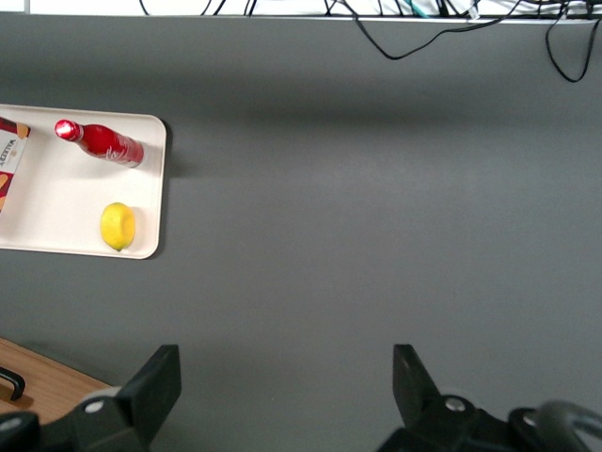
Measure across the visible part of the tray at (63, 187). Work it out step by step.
Real size ≈ 27.6 cm
Opposite edges: (14, 177), (162, 188)
Size in pixels = √((162 - 14)² + (188 - 177)²) = 148 px
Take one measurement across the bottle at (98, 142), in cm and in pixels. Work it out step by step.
Real size ≈ 4.7 cm
Opposite edges: (93, 155), (105, 126)
Size in pixels = √((105 - 93)² + (155 - 126)²) = 31 px
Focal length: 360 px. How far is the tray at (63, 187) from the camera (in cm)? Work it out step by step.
Depth = focal length × real size / size in pixels = 360 × 27.6 / 148 = 67.1 cm
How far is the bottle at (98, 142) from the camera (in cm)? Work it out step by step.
Depth = focal length × real size / size in pixels = 360 × 4.7 / 31 = 54.6 cm
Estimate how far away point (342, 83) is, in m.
0.680
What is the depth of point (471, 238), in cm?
68.2
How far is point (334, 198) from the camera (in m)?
0.679
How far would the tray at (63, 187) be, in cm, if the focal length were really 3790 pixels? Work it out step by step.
Depth = focal length × real size / size in pixels = 3790 × 27.6 / 148 = 706.8 cm
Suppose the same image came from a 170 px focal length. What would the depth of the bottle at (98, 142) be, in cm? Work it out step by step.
Depth = focal length × real size / size in pixels = 170 × 4.7 / 31 = 25.8 cm
